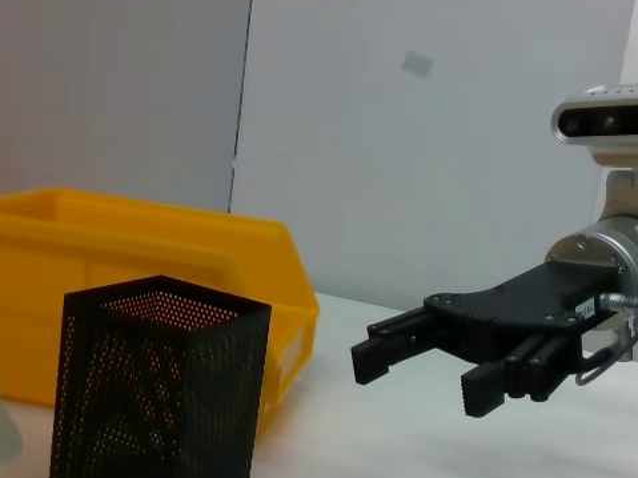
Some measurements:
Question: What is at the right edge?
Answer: A robot arm with a gripper

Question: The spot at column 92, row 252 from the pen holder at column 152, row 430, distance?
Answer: ~0.158 m.

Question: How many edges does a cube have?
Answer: A cube has 12 edges.

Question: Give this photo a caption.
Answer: A robot gripper hovers near a mesh holder and a yellow bin.

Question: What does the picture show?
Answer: A black mesh holder stands in front of a yellow plastic bin on a white surface, with a black robot gripper reaching in from the right.

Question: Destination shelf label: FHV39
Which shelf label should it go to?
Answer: FHV39

